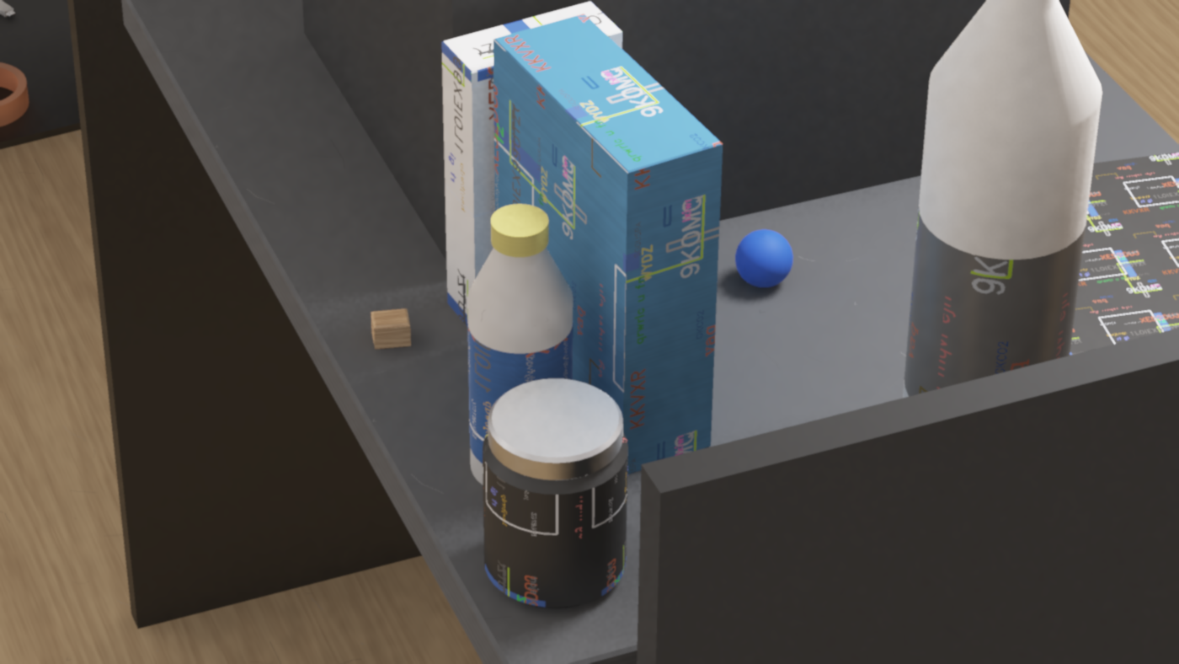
the box at (618, 222) depth value (meters):
1.65
pixel (557, 63) depth (from camera) (meters):
1.70
estimated depth of the block at (391, 329) (meters):
1.83
the jar at (555, 493) depth from viewpoint (meters):
1.60
nearer item, the ball at (764, 258) vs pixel (120, 228):
ball at (764, 258)
line length pixel (917, 244) to the block at (391, 329) (meters):
0.32
